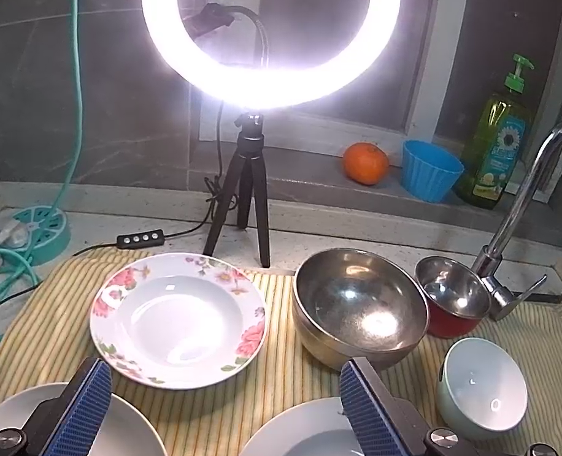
Checking: how far is the surface at (199, 117) from my camera right now, in cm? Answer: 61.5
Camera-to-surface at (36, 209) range, in cm? Answer: 50.5
Find which of the surface at (162, 262) and the surface at (413, 337) lies farther from the camera. Answer: surface at (162, 262)
From the camera's point of view, how much farther is the surface at (483, 24) than the surface at (372, 277), in cm? Answer: 12.7
Find the depth of the surface at (461, 168). In cm, please. Answer: 58.8
How far off is the surface at (162, 262) from the surface at (413, 337), in cm? Answer: 28.4
